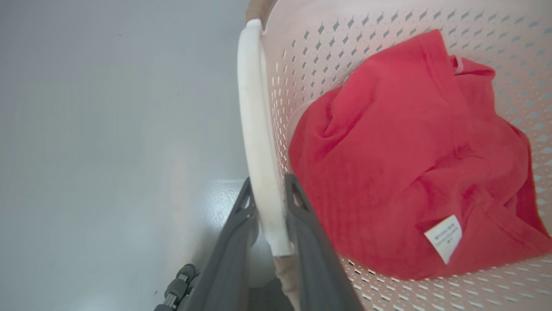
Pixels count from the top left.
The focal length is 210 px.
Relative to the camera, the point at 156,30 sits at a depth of 36.1 cm.
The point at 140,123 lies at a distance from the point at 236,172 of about 17.9 cm.
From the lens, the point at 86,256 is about 34.8 cm away.
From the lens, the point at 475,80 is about 17.7 cm away.
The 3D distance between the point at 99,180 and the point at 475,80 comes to 49.9 cm.
